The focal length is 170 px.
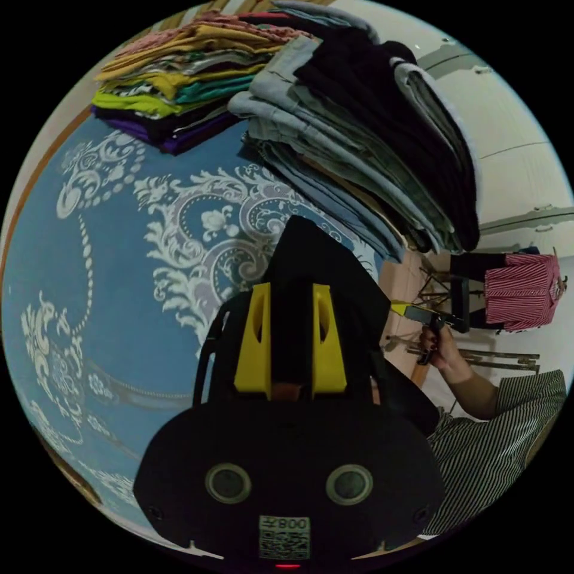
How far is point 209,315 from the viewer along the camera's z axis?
0.863ft

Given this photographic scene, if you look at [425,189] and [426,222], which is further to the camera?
[426,222]

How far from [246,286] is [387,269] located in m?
1.670

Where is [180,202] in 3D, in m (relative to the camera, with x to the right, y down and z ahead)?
(-0.205, -0.169, 0.248)

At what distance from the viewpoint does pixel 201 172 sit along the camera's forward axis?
0.263 meters

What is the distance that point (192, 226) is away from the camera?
25.8 centimetres

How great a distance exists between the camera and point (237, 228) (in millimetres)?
290

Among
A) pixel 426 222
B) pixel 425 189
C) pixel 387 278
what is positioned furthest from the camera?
pixel 387 278

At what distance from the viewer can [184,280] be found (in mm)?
250

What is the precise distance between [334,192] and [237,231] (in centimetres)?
21.3

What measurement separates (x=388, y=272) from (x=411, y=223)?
57.54 inches

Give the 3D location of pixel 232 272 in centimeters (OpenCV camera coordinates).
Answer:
(-10.0, -3.7, 28.4)

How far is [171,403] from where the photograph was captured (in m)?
0.220

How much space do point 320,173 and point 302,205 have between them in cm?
8.4

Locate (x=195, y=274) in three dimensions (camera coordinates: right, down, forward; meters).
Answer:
(-0.161, -0.032, 0.258)

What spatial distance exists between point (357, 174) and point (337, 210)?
11.6 centimetres

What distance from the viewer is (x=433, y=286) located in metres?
1.993

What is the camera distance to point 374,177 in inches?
8.03

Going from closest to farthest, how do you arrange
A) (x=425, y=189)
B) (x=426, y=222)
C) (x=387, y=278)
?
(x=425, y=189) < (x=426, y=222) < (x=387, y=278)

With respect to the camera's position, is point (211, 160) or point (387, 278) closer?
point (211, 160)

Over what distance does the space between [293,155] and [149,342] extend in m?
0.429

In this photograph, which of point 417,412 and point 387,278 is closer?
point 417,412

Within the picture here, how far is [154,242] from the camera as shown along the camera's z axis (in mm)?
230
